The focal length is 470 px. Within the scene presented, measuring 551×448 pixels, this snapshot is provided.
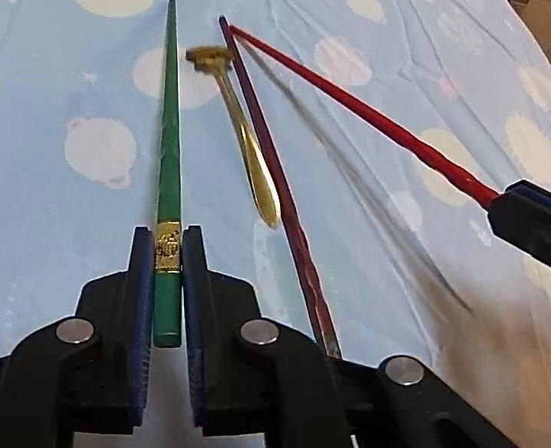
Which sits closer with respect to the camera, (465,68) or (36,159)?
(36,159)

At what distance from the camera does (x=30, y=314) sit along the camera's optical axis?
0.542ft

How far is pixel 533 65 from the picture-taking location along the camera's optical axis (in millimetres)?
390

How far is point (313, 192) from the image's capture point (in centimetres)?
23.7

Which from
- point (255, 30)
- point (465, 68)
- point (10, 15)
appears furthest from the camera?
point (465, 68)

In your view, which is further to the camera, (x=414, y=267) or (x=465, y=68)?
(x=465, y=68)

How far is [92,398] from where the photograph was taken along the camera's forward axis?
0.231 feet

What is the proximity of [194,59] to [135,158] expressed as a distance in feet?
0.25

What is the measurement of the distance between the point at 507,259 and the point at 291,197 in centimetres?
14.3

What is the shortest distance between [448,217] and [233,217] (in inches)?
5.04

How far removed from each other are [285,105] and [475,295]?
15.2 centimetres

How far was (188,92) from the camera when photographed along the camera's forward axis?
241 mm

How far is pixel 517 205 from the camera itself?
0.542ft

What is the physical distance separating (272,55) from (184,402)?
201 millimetres

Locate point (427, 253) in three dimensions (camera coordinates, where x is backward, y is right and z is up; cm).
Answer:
(-24.5, 8.2, -1.8)

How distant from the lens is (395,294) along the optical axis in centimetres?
22.6

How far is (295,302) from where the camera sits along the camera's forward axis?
20.8 centimetres

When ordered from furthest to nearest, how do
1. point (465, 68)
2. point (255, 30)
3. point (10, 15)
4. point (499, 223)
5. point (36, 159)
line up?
point (465, 68), point (255, 30), point (10, 15), point (36, 159), point (499, 223)

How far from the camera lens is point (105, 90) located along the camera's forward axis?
22.4 centimetres

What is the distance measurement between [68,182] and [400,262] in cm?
16.6

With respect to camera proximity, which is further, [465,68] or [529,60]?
[529,60]

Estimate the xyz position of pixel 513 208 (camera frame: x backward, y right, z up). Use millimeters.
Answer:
(-167, 93, 1)

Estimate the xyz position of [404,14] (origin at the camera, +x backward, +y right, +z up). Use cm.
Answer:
(-34.9, 11.3, 16.3)
